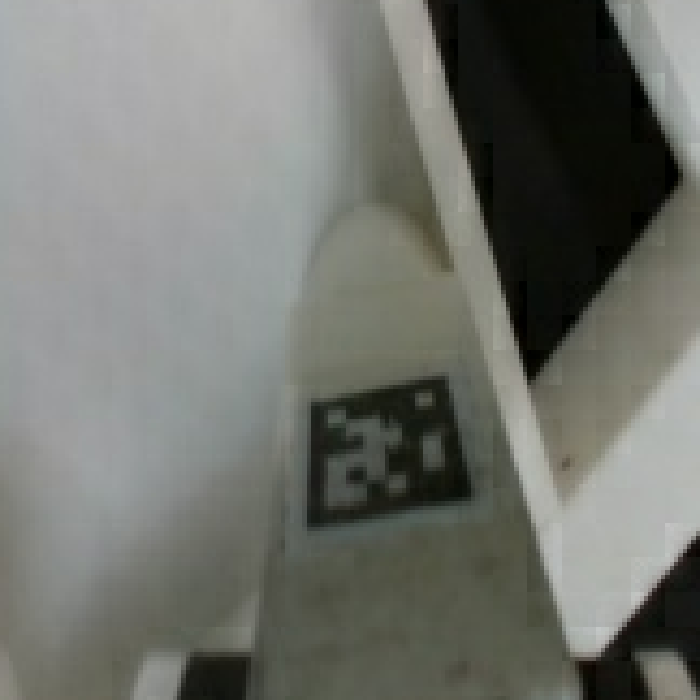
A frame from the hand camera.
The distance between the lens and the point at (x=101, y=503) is 6.3 in.
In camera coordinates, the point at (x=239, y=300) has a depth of 5.8 in.
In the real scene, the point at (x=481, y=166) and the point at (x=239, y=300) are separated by 2.1 in, point to point.
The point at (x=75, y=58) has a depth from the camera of 5.4 in.
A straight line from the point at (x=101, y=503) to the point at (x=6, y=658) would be 1.3 in long.
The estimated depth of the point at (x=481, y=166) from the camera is 5.5 in.
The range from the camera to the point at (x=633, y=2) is 4.4 in.
